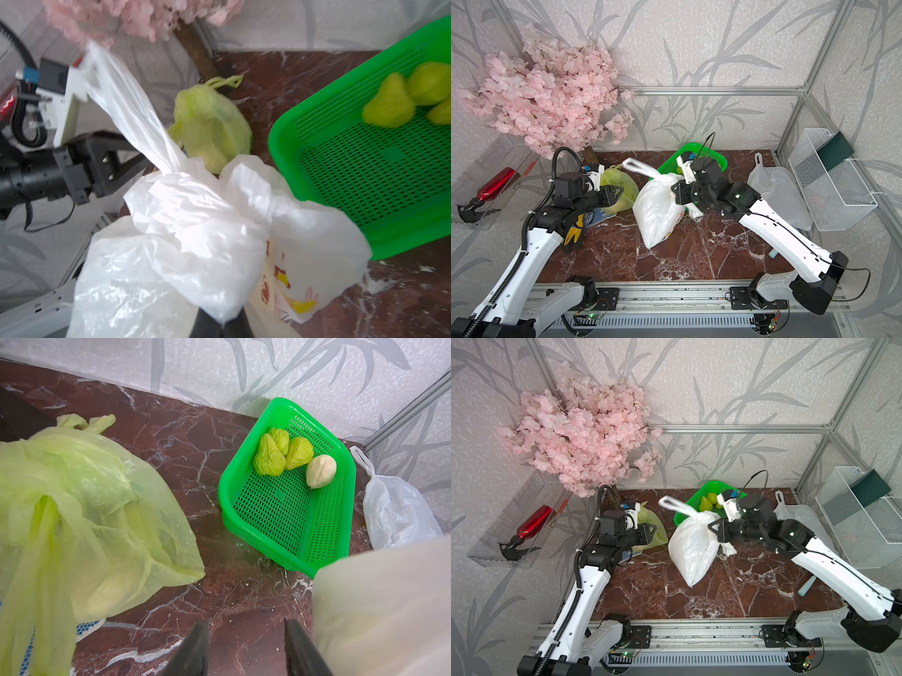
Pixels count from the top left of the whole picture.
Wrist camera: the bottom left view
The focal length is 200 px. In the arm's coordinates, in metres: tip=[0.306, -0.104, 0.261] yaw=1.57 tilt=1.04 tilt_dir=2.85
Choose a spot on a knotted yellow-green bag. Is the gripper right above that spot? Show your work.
Knotted yellow-green bag: pixel (69, 511)
Where the gripper would land: (172, 633)
Gap right in the picture ≈ -0.109 m
Gap up in the picture ≈ 0.075 m
Picture right, in the arm's axes = (cos(yaw), sin(yaw)) = (cos(1.57), sin(1.57)) = (0.001, 1.000)
Picture up, in the arm's axes = (-sin(yaw), cos(yaw)) = (-1.000, 0.001)
Move = gap right * picture right + gap up * picture up = -0.109 * (0.001, 1.000) + 0.075 * (-1.000, 0.001) = (-0.075, -0.109) m
New position = tip + move = (0.306, -0.104) + (-0.075, -0.109) = (0.231, -0.213) m
Distance to move = sqrt((-0.075)^2 + (-0.109)^2) = 0.132 m
Lined up (within 0.02 m)? 0.132 >= 0.02, so no
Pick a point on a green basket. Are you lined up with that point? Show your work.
Green basket: pixel (226, 493)
Where the gripper would land: (172, 633)
Gap right in the picture ≈ 0.038 m
Gap up in the picture ≈ 0.181 m
Picture right, in the arm's axes = (cos(yaw), sin(yaw)) = (cos(1.57), sin(1.57)) = (0.001, 1.000)
Picture up, in the arm's axes = (-sin(yaw), cos(yaw)) = (-1.000, 0.001)
Move = gap right * picture right + gap up * picture up = 0.038 * (0.001, 1.000) + 0.181 * (-1.000, 0.001) = (-0.181, 0.038) m
New position = tip + move = (0.306, -0.104) + (-0.181, 0.038) = (0.125, -0.066) m
Distance to move = sqrt((-0.181)^2 + 0.038^2) = 0.185 m
Lined up (within 0.02 m)? 0.185 >= 0.02, so no
